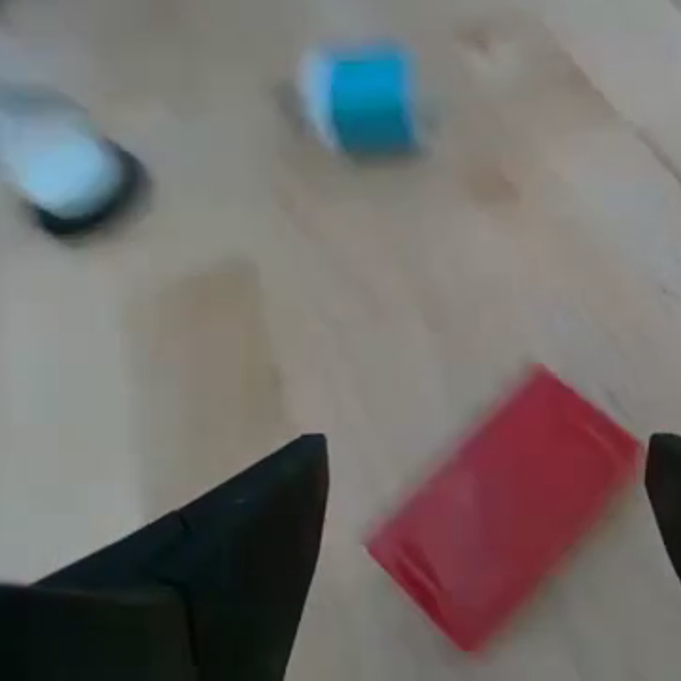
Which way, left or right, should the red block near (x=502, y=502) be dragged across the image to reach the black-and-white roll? left
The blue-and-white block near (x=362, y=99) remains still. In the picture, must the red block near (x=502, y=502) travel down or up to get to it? up
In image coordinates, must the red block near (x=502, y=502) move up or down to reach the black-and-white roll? up
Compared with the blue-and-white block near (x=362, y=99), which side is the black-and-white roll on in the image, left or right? left
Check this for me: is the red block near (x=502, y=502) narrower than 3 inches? Yep
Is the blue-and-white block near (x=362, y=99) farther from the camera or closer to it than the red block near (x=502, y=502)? farther
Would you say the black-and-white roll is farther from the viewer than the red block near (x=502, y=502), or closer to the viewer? farther
